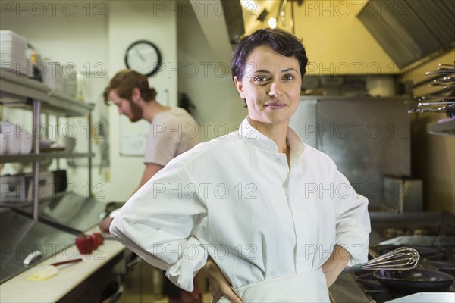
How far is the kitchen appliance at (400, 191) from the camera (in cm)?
251.2
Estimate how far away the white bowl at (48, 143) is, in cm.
241.4
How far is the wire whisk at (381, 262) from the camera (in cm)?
127.0
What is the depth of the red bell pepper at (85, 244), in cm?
203.5
